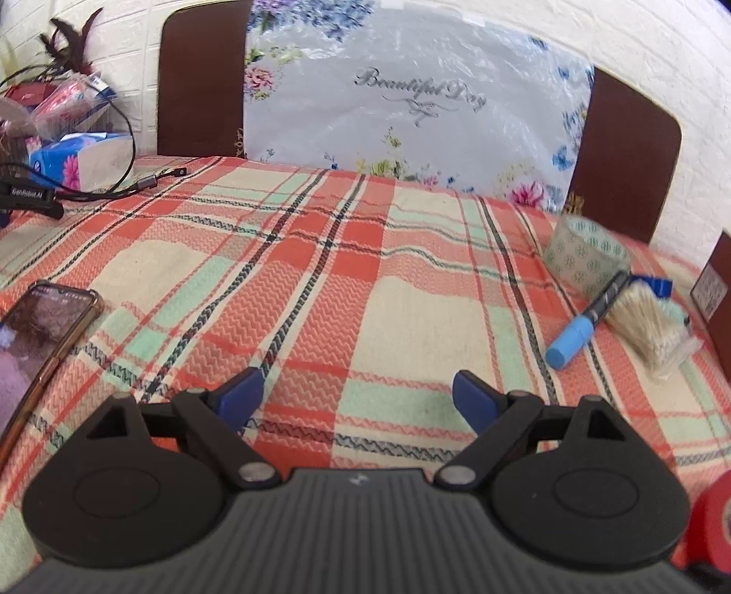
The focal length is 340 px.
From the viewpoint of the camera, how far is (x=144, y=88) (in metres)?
0.40

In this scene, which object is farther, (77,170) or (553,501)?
(77,170)

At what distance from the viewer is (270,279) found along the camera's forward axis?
0.689ft

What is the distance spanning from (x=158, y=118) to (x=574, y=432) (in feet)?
1.99

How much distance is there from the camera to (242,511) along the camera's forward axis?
1.92 inches

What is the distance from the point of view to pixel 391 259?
24.6 cm

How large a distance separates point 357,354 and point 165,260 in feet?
0.49

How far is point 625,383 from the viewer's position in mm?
166

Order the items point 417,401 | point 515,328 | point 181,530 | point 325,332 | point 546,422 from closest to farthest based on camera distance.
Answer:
point 181,530 → point 546,422 → point 417,401 → point 325,332 → point 515,328

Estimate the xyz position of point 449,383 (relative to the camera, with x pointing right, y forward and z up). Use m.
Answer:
(0.046, 0.160, -0.043)

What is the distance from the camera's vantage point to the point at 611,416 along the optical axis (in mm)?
68

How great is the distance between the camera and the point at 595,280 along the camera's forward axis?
0.24 metres

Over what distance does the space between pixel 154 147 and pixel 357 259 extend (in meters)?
0.45

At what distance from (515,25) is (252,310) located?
18.48 inches

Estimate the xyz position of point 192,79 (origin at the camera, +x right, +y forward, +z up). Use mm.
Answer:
(-240, 386, 316)

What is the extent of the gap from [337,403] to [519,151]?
1.353 ft

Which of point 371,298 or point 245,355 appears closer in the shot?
point 245,355

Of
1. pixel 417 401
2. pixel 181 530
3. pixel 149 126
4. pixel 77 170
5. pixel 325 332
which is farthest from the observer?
pixel 149 126

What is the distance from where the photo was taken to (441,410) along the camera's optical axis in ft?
0.48

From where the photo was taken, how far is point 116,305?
0.17m

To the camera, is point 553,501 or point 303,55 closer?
point 553,501

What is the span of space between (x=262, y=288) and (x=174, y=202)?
6.73 inches

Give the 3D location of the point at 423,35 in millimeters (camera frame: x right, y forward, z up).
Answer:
(84, 328, 321)
